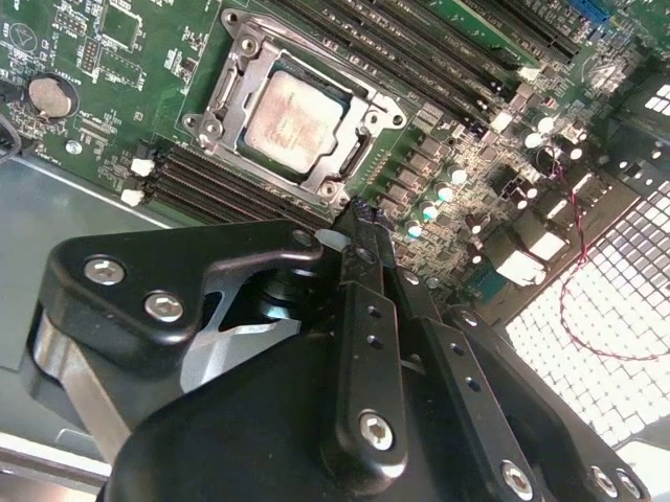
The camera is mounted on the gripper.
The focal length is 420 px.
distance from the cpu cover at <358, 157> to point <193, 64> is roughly 95 millimeters
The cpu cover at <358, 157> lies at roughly 224 millimeters from the camera.
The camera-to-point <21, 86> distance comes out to 211 millimeters.
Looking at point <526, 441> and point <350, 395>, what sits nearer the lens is point <350, 395>.
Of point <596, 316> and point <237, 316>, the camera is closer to point <237, 316>.
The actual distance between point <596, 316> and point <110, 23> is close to 270 millimeters.
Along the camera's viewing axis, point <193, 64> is 204 millimeters out.
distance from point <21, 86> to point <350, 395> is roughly 243 millimeters
